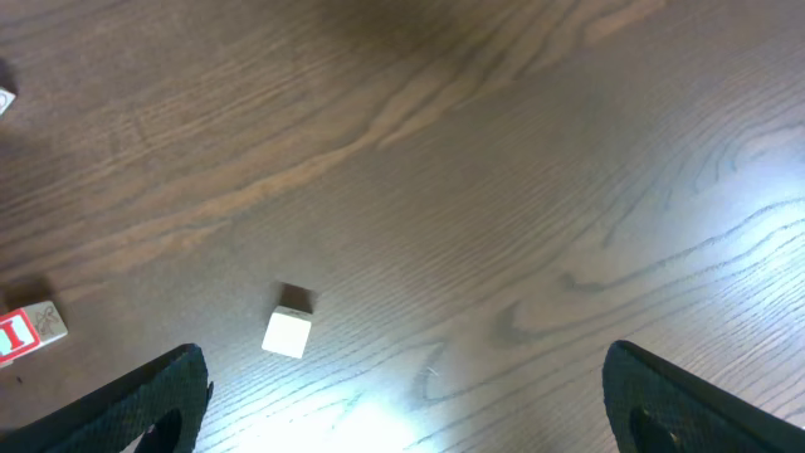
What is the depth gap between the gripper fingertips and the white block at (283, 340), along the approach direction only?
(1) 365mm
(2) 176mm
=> 2
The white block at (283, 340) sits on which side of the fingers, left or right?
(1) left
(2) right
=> 1
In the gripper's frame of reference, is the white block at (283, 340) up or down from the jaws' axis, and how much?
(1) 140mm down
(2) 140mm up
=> 1
